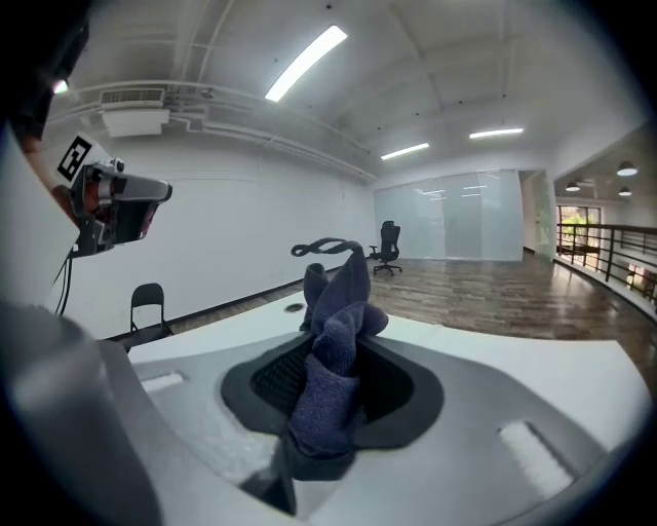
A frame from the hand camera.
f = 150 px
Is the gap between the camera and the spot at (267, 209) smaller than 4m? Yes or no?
Yes.

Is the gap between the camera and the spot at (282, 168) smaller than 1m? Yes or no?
No.

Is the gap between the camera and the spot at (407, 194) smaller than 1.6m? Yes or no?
No.

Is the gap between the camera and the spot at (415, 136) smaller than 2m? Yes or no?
No.

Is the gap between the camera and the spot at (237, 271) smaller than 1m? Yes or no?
No.

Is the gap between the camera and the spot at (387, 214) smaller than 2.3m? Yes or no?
No.

